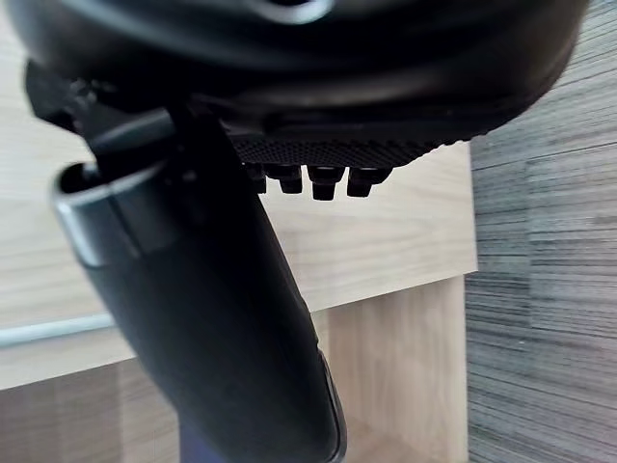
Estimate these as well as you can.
> How far away from the viewer does the spot at pixel (585, 170) sit?
49.2 cm
> Distance of the spot at pixel (488, 401) relative to the spot at pixel (267, 422)?
74.5 cm
> Which has the lower depth value, the spot at pixel (475, 319) or the spot at pixel (428, 122)?
the spot at pixel (428, 122)
> Which one's nearer, the spot at pixel (488, 401) or the spot at pixel (428, 144)?
the spot at pixel (428, 144)
> Check whether the distance from the camera to the spot at pixel (26, 363) is below 34 cm. Write 1 for yes and 0 for no.
1
